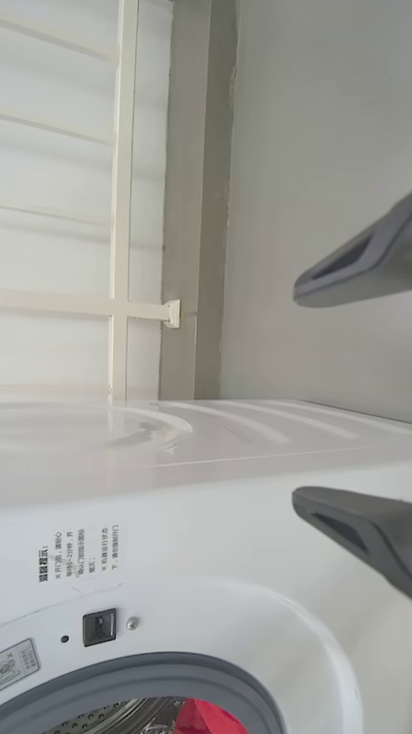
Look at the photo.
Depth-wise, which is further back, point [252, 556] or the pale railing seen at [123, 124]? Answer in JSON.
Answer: {"value": "pale railing seen at [123, 124]"}
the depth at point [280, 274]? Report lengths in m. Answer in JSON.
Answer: {"value_m": 0.937}
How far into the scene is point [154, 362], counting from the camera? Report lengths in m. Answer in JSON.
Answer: {"value_m": 1.313}
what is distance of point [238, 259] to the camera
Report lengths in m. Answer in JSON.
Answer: {"value_m": 1.107}
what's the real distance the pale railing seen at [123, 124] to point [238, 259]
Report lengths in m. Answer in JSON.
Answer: {"value_m": 0.434}
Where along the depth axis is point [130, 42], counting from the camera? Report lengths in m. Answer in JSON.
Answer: {"value_m": 1.171}
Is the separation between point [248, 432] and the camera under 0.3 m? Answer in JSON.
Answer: {"value": false}
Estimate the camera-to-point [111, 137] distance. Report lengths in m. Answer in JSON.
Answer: {"value_m": 1.189}
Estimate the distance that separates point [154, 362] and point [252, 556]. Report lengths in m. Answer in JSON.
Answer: {"value_m": 1.015}
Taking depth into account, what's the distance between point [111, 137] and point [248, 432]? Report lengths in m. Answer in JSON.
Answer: {"value_m": 0.974}
